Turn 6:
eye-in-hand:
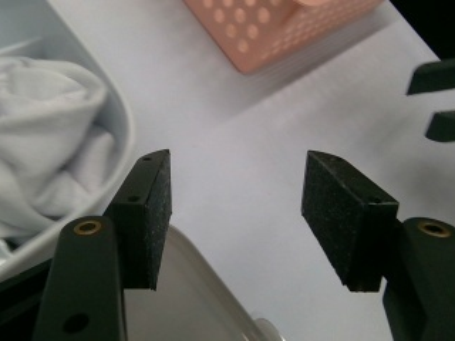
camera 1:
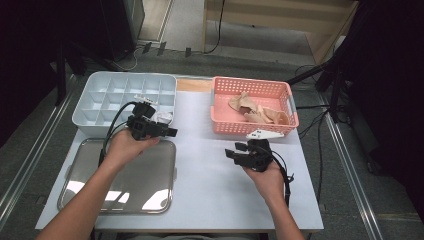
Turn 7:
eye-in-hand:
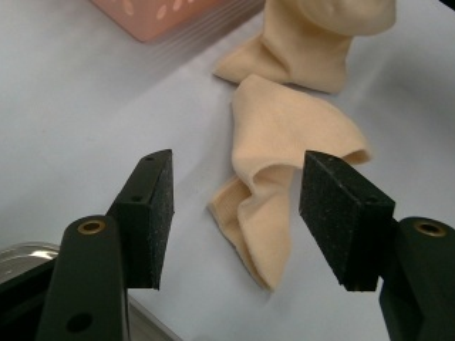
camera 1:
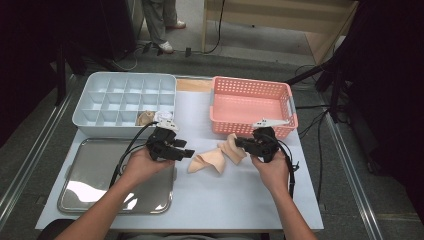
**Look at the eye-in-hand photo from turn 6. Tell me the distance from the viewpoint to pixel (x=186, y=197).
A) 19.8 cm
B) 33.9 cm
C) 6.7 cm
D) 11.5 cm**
A

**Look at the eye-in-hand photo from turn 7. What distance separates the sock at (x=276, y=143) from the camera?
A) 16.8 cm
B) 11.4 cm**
A

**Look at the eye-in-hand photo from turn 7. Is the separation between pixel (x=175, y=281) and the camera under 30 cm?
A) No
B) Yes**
B

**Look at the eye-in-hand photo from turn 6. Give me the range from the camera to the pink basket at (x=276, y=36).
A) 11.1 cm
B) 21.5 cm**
B

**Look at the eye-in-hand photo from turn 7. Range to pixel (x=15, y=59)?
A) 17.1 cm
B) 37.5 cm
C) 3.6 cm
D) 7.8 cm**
A

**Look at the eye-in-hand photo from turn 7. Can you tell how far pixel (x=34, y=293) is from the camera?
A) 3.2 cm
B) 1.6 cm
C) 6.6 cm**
C

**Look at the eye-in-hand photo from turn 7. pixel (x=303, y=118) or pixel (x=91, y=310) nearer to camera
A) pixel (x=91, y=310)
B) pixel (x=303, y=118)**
A

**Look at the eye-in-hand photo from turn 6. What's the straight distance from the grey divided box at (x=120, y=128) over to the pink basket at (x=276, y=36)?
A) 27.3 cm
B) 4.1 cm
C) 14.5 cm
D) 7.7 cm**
C

